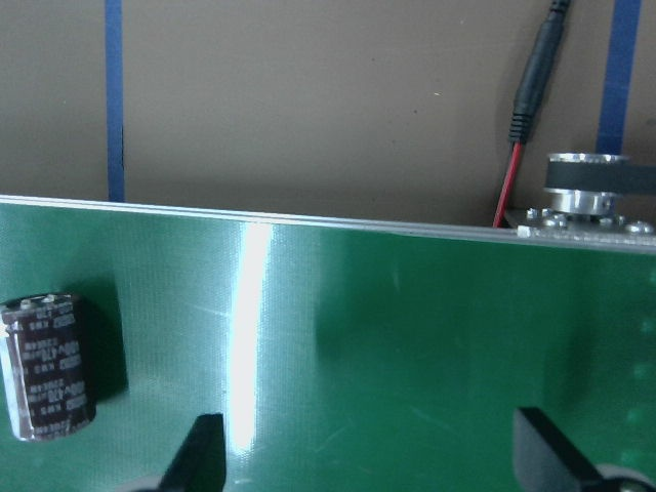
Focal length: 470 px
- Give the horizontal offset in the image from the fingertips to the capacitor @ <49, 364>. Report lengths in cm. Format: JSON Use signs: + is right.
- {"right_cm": -12.2}
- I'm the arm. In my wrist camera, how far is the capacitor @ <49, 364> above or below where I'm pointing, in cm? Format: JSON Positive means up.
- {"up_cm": 1.0}
